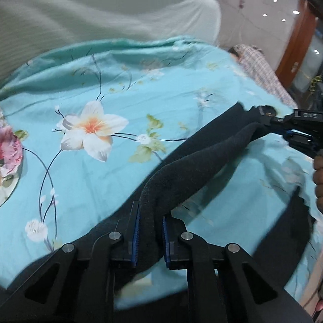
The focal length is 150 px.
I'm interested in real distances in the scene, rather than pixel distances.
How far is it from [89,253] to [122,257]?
0.73 inches

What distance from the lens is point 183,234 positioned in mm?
73

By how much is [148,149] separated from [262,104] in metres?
0.37

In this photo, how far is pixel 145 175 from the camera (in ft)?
0.63

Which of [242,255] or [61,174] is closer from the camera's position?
[242,255]

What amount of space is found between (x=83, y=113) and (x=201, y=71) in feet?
1.12

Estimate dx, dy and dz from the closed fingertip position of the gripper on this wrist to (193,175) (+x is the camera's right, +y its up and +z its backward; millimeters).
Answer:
(37, 28, 1)

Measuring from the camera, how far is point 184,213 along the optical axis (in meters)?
0.17

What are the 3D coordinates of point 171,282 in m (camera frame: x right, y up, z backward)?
(0.013, -0.130, -0.127)

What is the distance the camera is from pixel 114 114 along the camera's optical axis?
23.2 centimetres

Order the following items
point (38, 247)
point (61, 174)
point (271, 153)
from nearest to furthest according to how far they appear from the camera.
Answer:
point (38, 247), point (61, 174), point (271, 153)

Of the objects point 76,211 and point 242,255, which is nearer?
point 242,255

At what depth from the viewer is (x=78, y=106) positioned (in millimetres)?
223

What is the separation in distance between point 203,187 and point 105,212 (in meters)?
0.12

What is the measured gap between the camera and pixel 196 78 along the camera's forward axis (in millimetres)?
337

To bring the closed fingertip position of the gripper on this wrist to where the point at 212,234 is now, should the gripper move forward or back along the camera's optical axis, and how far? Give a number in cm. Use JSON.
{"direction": "forward", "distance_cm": 3.3}

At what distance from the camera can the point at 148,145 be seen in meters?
0.21

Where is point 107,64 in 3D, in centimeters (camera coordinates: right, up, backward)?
(-10.5, 20.1, -25.5)

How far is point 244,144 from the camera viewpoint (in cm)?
17.3

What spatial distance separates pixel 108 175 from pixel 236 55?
1416 mm

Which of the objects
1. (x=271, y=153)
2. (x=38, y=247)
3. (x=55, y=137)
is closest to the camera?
(x=38, y=247)

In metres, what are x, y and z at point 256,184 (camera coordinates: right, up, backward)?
(0.150, -0.034, -0.206)

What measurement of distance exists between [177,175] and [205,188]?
8.4 centimetres

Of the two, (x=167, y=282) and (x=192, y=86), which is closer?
(x=167, y=282)

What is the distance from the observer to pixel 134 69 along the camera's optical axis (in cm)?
29.9

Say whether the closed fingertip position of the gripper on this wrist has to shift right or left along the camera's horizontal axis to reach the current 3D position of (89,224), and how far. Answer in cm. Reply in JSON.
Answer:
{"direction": "left", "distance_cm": 7.0}

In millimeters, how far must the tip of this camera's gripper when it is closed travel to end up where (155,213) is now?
24
